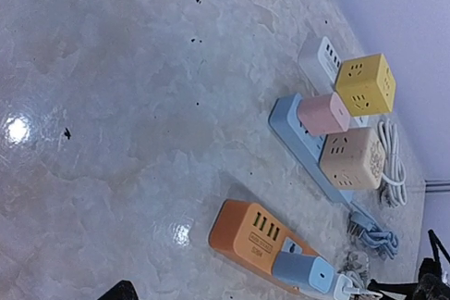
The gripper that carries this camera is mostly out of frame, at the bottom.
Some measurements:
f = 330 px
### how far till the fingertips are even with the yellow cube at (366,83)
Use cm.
I'd say 31.3 centimetres.

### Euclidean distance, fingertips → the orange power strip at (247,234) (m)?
Something like 0.175 metres.

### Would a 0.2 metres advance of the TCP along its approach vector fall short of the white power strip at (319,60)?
yes

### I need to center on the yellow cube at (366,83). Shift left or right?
Right, no doubt.

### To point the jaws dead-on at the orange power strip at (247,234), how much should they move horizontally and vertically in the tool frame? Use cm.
Shift 2.1 centimetres left and 10.2 centimetres down.

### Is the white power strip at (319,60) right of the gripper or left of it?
Right, that's it.

